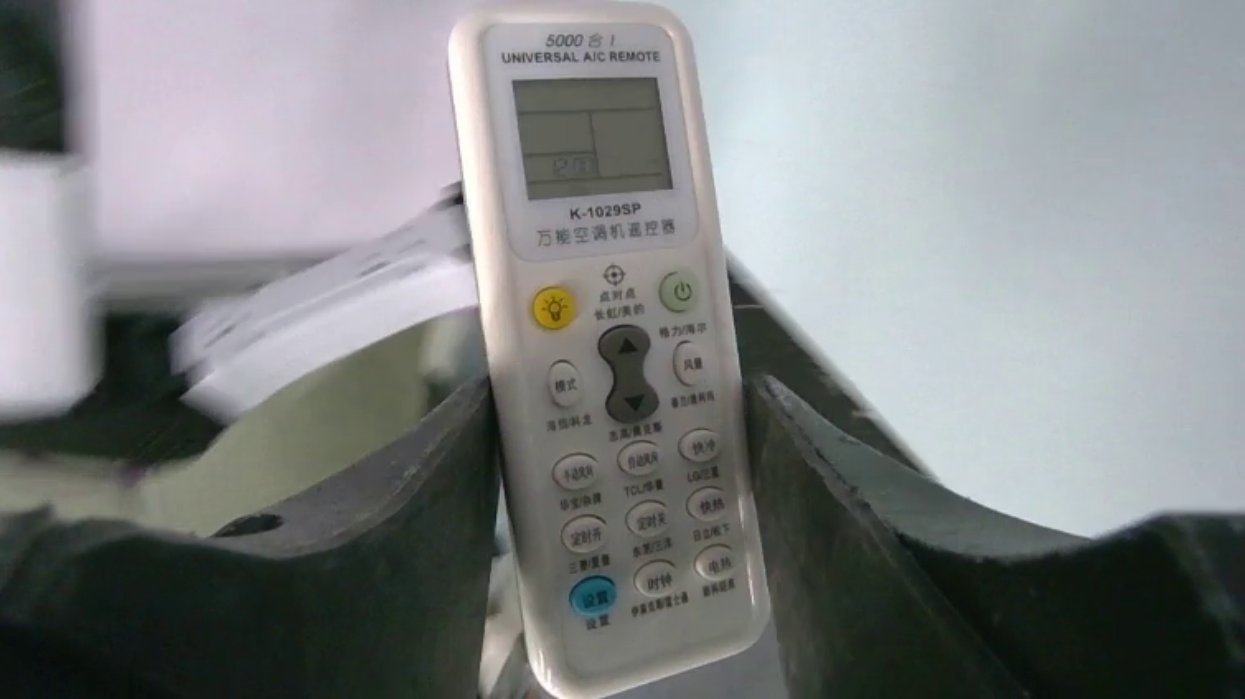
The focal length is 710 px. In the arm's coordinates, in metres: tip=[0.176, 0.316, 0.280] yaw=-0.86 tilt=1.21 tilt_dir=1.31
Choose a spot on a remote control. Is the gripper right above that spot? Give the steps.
Remote control: pixel (619, 337)
Spot straight below the gripper: (1155, 347)
Gap right in the picture ≈ 0.013 m, after correcting for the viewing angle (in raw pixels, the point is left of the landing spot)
Gap up in the picture ≈ 0.011 m
Picture right, in the arm's axes = (cos(yaw), sin(yaw)) = (cos(-0.86), sin(-0.86)) = (0.652, -0.758)
Picture up, in the arm's axes = (-sin(yaw), cos(yaw)) = (0.758, 0.652)
Move = gap right × picture right + gap up × picture up = 0.013 × (0.652, -0.758) + 0.011 × (0.758, 0.652) = (0.017, -0.003) m
Goal = tip + move = (0.176, 0.316) + (0.017, -0.003) = (0.193, 0.313) m
Distance to move = √(0.017² + (-0.003)²) = 0.017 m
Lined up (within 0.02 m)? 0.017 < 0.02, so yes
